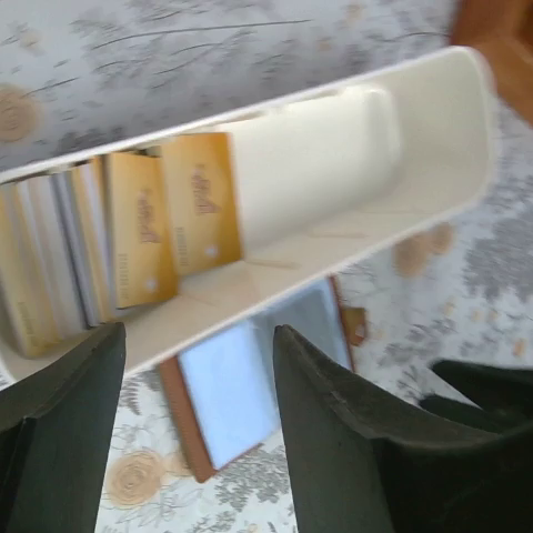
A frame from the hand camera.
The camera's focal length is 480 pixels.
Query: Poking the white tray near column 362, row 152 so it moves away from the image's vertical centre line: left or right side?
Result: Left.
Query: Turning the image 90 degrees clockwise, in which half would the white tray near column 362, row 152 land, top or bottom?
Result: Bottom.
